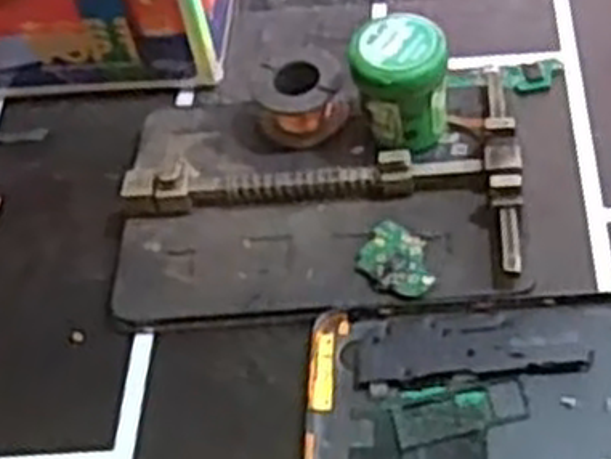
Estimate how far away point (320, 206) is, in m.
0.36
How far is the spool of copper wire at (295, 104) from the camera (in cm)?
39.1
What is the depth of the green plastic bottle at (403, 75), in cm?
38.0
